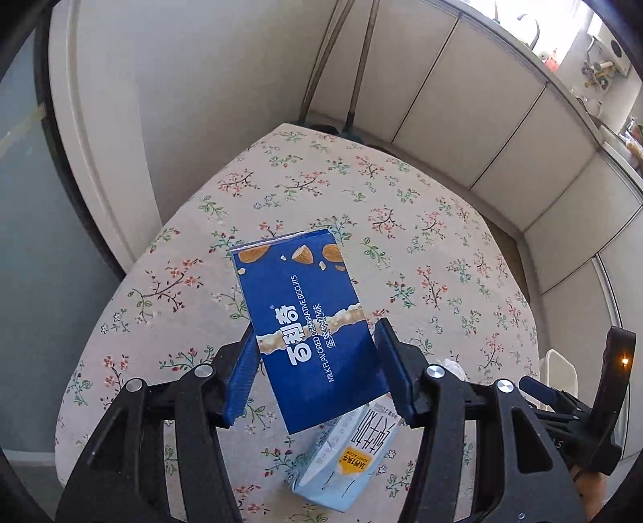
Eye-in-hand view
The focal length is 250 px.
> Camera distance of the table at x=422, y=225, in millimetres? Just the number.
349
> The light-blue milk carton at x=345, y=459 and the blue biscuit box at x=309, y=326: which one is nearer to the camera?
blue biscuit box
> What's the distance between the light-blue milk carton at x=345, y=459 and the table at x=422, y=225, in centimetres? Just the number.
32.0
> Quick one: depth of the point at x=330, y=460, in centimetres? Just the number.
13.6
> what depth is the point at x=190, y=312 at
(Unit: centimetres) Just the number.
19.8
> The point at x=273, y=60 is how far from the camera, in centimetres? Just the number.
47.2
